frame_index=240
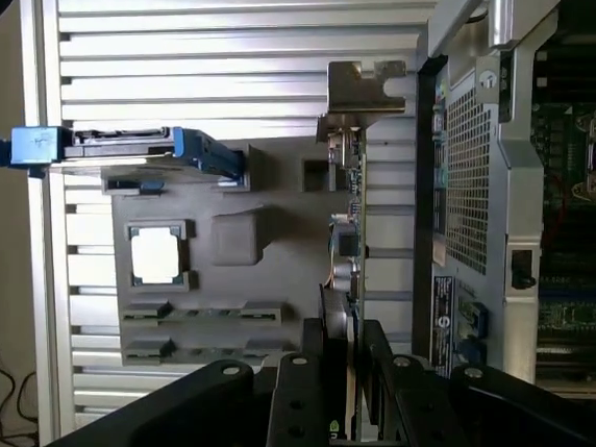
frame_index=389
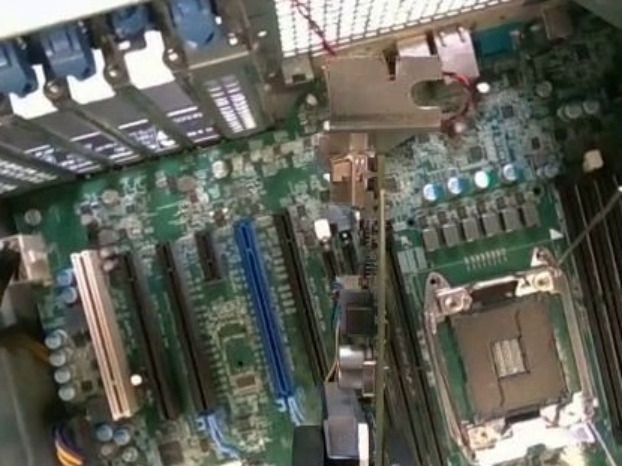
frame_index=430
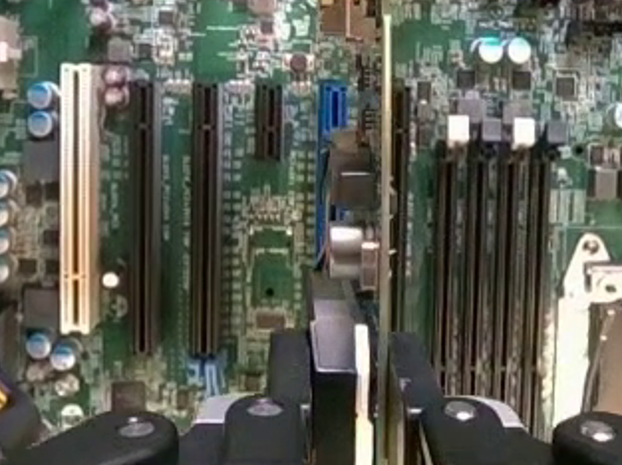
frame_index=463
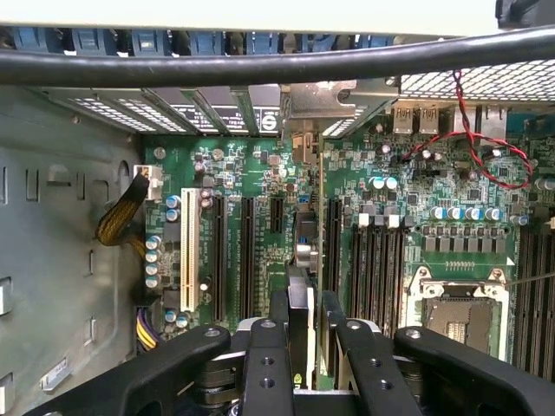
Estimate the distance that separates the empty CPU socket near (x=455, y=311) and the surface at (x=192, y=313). Approximately 19.3 centimetres.
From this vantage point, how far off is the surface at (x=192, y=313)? That's 24.9 centimetres.
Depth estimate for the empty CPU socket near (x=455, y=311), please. 24.9 centimetres from the camera.
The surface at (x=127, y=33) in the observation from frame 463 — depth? Estimated at 12.5 centimetres.
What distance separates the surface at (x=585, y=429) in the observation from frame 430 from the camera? Roughly 11.1 centimetres.
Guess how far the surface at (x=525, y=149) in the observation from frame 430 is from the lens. I'd say 24.8 centimetres.
